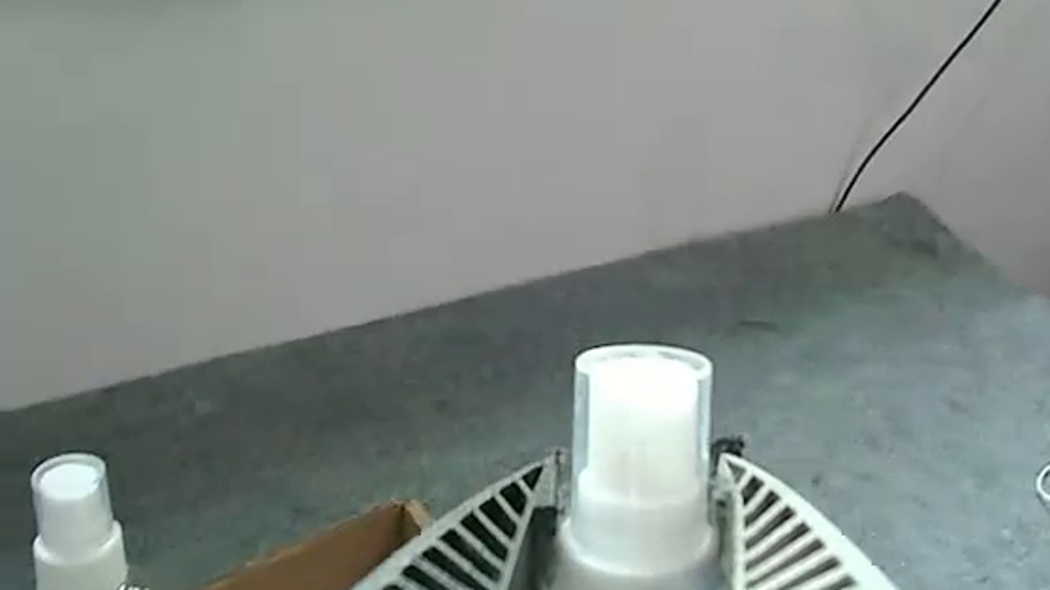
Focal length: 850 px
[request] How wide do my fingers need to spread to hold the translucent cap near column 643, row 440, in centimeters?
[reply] roughly 2.0 cm
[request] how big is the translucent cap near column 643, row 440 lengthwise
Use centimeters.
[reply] Probably 3.4 cm.
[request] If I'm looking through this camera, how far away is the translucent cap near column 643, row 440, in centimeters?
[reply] The depth is 11.9 cm.
